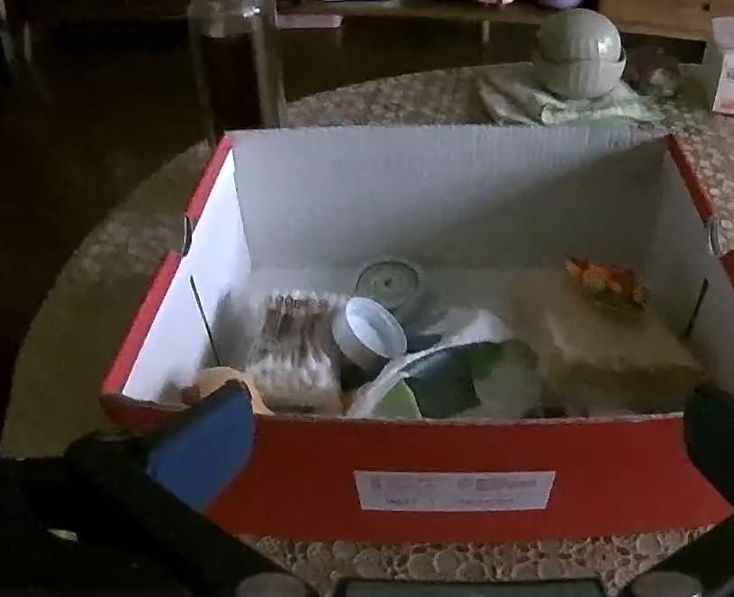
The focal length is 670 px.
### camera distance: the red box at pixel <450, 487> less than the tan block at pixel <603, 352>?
yes

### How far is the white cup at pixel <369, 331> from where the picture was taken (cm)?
35.7

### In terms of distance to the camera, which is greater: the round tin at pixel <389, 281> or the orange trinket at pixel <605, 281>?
round tin

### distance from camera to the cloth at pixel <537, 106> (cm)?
59.1

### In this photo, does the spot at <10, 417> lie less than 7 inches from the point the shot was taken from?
no

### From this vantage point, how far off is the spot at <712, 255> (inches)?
12.0

